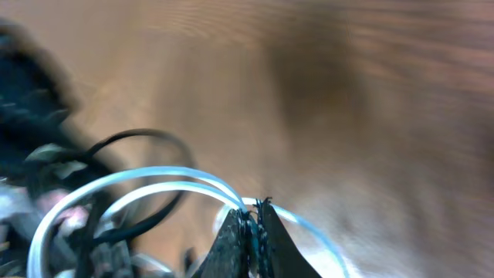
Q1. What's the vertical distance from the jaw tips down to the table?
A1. The drop is 0.137 m.

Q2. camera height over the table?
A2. The camera is at 0.211 m.

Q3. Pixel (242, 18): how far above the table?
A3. Its height is 0.000 m.

